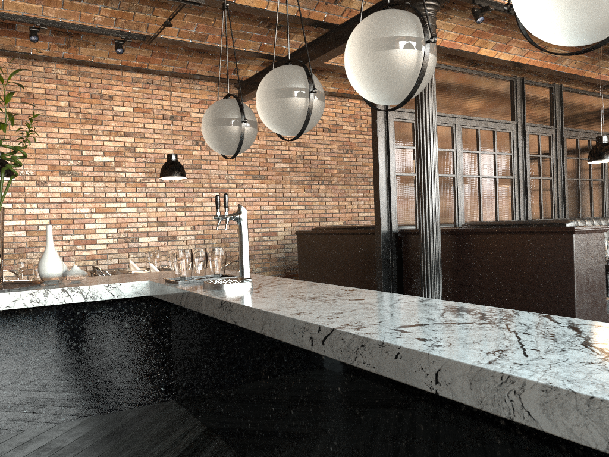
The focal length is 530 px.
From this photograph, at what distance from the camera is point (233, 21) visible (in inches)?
246

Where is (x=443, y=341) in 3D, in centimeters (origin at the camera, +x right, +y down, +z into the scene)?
(39, 32, 148)

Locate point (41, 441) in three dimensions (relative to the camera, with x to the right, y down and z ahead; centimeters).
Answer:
(-157, 127, 314)

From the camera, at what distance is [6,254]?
22.2 ft

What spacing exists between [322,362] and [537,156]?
19.9ft

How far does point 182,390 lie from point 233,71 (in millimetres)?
5485

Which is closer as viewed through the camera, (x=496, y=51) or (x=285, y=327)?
(x=285, y=327)

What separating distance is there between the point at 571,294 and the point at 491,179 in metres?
2.86

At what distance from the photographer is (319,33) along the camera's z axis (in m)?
6.78

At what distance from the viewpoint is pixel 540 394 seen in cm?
108

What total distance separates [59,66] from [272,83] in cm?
583

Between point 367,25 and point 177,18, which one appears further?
point 177,18

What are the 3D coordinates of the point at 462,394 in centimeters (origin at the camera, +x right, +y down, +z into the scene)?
(38, 40, 126)

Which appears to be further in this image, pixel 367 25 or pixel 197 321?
pixel 197 321

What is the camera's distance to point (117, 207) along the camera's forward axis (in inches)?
295

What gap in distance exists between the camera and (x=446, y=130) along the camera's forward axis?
6.27m

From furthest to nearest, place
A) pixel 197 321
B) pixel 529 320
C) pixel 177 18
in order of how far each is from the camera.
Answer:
pixel 177 18
pixel 197 321
pixel 529 320

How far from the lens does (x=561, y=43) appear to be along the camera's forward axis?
1365 mm

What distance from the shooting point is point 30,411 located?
3341mm

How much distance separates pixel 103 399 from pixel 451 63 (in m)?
6.99

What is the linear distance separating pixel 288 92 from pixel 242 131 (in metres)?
0.70

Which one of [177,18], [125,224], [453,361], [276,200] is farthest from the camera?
[276,200]

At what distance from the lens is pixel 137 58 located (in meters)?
7.15
